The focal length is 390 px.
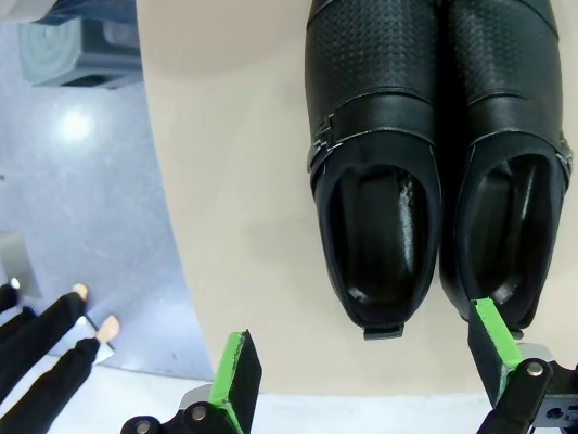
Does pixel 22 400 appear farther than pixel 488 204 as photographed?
Yes

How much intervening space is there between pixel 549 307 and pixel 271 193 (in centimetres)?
26.0

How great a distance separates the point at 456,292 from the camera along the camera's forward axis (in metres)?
0.23

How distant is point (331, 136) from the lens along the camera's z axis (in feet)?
0.68

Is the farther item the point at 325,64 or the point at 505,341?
the point at 325,64

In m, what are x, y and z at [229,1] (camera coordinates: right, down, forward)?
(-0.047, -0.162, 0.263)

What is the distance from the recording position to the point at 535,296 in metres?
0.20

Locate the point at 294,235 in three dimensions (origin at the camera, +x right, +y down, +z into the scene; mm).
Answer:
(4, 15, 312)

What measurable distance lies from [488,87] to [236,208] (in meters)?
0.21

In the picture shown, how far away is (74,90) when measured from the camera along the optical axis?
130.3cm

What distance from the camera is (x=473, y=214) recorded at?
0.642 ft

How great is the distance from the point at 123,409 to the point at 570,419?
7.122ft

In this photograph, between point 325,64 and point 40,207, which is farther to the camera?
point 40,207

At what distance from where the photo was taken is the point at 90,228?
1490 mm

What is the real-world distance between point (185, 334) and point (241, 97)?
1.45m

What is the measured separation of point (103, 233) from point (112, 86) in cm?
59.0

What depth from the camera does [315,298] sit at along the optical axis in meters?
0.33

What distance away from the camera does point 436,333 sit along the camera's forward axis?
1.029 feet

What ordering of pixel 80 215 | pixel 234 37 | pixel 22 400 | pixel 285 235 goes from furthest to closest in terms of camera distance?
1. pixel 80 215
2. pixel 22 400
3. pixel 285 235
4. pixel 234 37

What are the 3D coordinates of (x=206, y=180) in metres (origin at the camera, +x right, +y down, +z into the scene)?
(-0.067, -0.030, 0.314)

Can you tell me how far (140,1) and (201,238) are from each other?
0.21 meters

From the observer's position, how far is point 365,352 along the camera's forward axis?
0.33 meters

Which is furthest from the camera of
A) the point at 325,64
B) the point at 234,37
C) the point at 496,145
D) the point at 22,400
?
the point at 22,400
